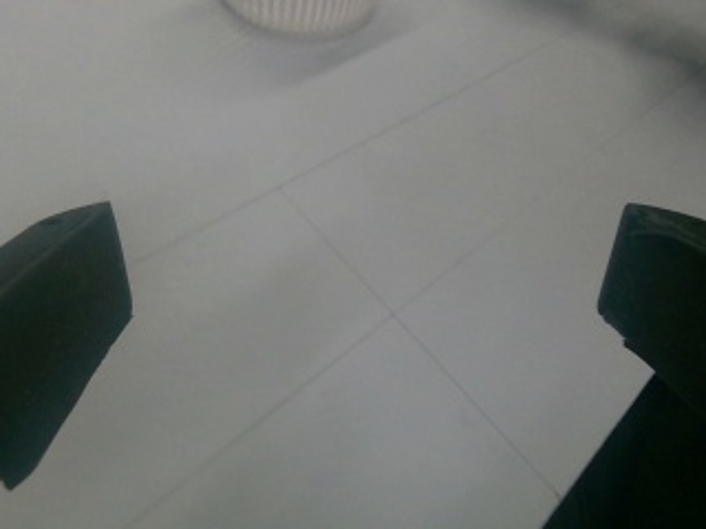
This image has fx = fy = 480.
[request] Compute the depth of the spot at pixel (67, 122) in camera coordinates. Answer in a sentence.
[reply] The range from the camera to the spot at pixel (67, 122) is 24.9 cm.
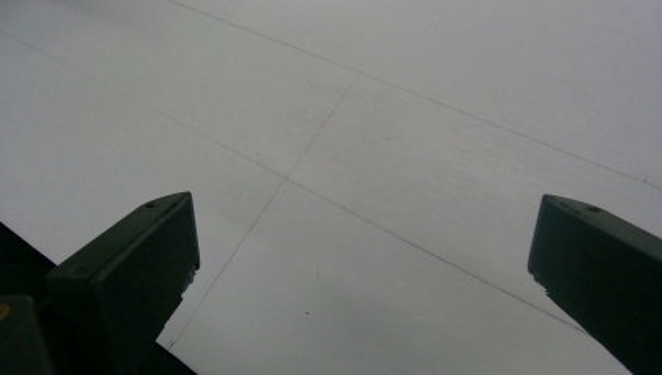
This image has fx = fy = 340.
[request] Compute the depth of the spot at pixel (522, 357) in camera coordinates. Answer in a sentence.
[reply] The range from the camera to the spot at pixel (522, 357) is 15.7 cm.
